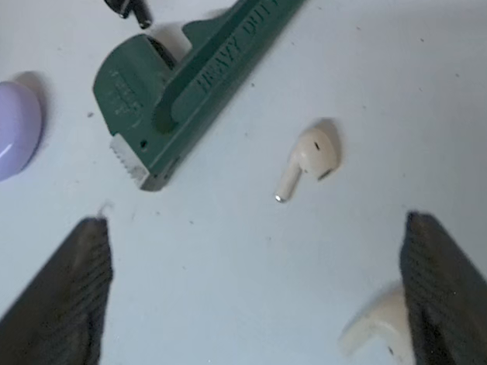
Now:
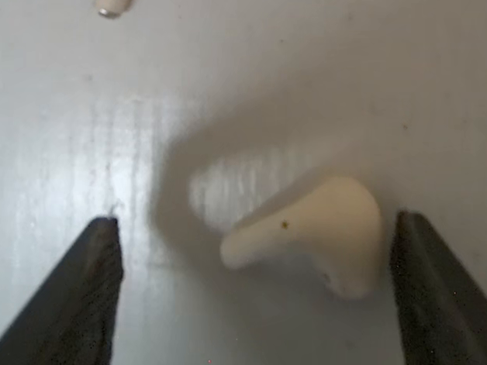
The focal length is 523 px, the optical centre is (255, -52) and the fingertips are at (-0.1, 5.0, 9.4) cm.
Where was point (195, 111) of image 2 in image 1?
[324, 258]
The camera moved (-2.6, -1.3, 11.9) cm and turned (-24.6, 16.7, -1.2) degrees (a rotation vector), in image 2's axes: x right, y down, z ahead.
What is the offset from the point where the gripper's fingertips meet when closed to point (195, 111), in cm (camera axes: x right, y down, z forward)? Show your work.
In image 1: (324, 258)
Lens distortion: small, but non-square pixels can throw off triangulation
Estimated depth ≈ 10.5 cm
Right of the camera ≈ -1.2 cm
Down from the camera ≈ 3.1 cm
From the fingertips = (right, down, depth) − fingertips = (-1.2, 3.1, 10.5) − (-0.1, 5.0, 9.4) = (-1.1, -1.9, 1.1) cm
If I closed now, would that point be between the fingertips? no
